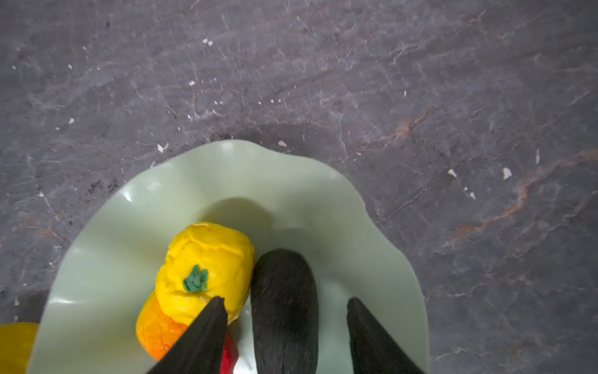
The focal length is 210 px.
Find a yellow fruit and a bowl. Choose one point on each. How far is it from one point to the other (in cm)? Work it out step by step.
Yellow fruit: pixel (210, 247), depth ≈ 13.0 cm
Bowl: pixel (281, 198), depth ≈ 15.3 cm
Difference across the image ≈ 5.1 cm
Depth difference = 15.3 - 13.0 = 2.3 cm
Total distance = √(difference across the image² + depth difference²) = √(5.1² + 2.3²) = 5.6 cm
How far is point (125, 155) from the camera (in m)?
0.215
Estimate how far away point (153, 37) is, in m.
0.246
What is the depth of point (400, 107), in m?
0.209
